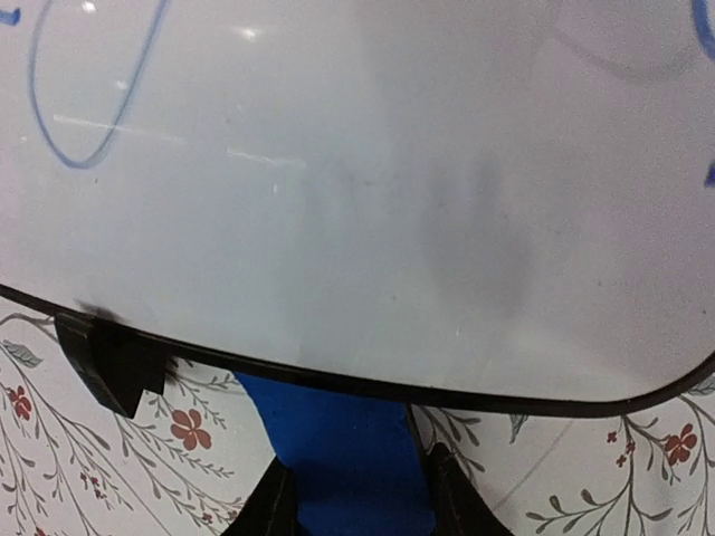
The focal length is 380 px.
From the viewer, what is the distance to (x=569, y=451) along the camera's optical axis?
0.092 m

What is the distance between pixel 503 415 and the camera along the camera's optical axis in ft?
0.311

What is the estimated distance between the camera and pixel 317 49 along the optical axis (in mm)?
34

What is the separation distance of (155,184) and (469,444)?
0.097m

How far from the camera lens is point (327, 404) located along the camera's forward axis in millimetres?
80

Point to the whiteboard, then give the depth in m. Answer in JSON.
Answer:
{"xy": [358, 190], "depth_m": 0.045}

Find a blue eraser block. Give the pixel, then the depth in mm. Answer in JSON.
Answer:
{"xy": [346, 447], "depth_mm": 79}

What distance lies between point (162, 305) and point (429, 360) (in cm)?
5.0

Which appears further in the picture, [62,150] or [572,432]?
[572,432]

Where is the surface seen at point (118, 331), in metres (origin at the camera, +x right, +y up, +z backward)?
(-0.054, -0.015, -0.074)

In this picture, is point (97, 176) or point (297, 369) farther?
point (297, 369)

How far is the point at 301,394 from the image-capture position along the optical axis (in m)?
0.081

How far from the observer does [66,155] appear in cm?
4.6

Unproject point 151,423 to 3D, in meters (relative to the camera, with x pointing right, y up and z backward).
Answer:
(-0.066, -0.050, -0.101)

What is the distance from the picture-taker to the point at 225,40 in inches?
1.34

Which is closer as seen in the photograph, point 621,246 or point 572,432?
point 621,246

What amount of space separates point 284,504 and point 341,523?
0.061ft

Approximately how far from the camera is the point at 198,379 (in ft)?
0.333

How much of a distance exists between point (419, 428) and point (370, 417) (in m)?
0.024
